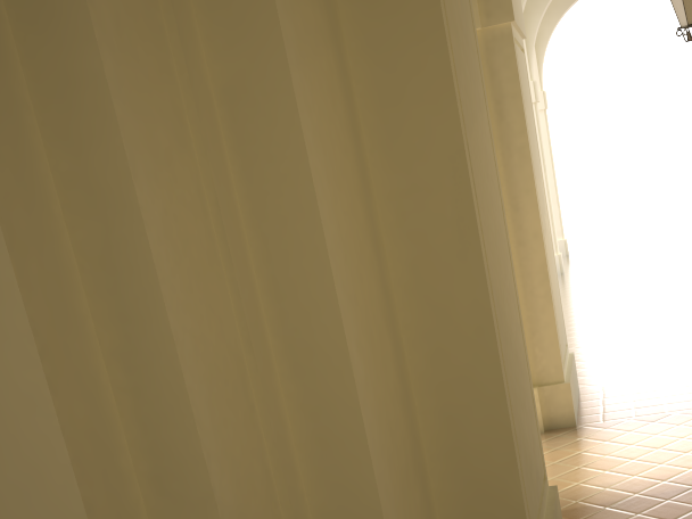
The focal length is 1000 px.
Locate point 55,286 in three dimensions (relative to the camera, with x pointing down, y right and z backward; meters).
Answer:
(0.09, -0.87, -3.12)

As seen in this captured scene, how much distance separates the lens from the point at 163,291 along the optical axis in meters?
3.23

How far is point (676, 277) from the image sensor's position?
17748mm

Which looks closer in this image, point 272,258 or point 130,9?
point 130,9

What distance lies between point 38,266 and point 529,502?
297cm

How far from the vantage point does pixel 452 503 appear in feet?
16.0

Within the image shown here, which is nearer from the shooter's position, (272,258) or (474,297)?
(272,258)

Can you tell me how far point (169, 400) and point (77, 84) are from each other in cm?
97

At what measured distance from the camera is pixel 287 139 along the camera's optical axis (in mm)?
3860

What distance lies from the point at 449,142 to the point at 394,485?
159 centimetres

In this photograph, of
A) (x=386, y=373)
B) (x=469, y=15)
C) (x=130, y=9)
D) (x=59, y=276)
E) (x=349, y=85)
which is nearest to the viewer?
(x=59, y=276)

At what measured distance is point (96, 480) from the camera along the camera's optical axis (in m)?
3.07

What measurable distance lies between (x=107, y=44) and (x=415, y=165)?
185cm

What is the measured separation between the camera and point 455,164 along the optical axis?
472cm

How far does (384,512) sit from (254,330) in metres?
0.90

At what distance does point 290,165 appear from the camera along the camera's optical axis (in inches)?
152

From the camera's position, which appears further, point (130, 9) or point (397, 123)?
point (397, 123)

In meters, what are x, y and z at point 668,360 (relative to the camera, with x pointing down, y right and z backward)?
(1.10, 3.67, -11.14)

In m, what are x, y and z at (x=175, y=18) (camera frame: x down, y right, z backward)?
(-0.79, -0.57, -3.70)

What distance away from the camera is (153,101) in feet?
11.4

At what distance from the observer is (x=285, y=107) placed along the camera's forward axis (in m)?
3.85

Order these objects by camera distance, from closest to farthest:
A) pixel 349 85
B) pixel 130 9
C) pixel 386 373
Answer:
pixel 130 9, pixel 386 373, pixel 349 85

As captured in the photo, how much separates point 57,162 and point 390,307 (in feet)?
6.23
